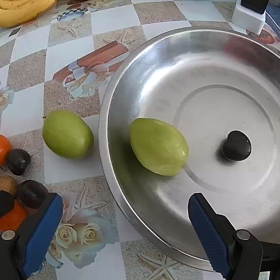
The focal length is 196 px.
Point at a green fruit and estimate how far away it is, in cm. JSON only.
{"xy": [68, 134], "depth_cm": 15.1}
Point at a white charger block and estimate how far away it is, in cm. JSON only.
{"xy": [250, 13], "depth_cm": 18.2}
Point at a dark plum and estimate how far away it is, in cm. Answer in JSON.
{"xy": [236, 146], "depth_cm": 14.3}
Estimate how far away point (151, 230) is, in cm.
12.1
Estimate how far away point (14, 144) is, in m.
0.196
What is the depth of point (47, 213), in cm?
8.6
